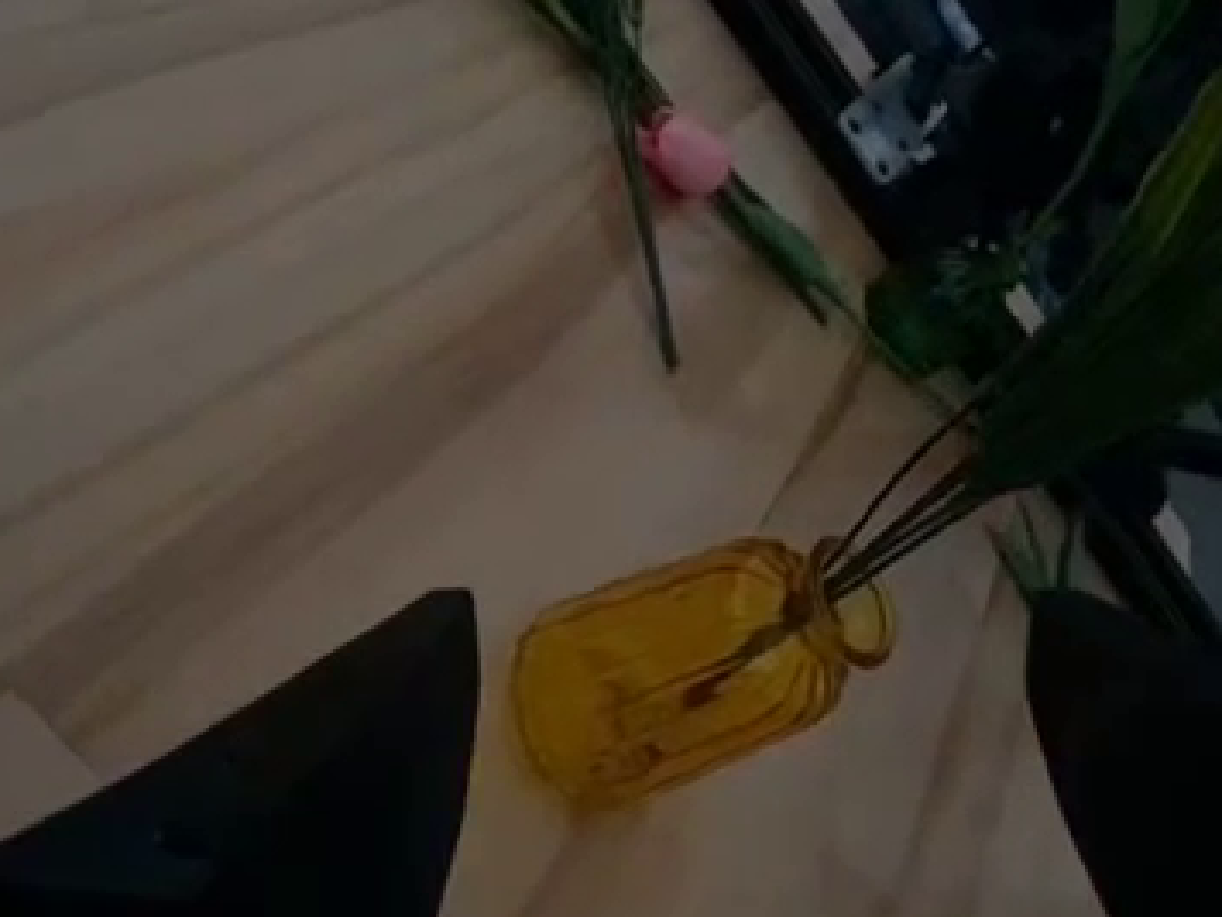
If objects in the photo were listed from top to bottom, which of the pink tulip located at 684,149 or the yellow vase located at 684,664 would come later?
The yellow vase

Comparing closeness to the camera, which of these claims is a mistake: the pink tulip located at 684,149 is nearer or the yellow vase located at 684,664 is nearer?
The pink tulip is nearer

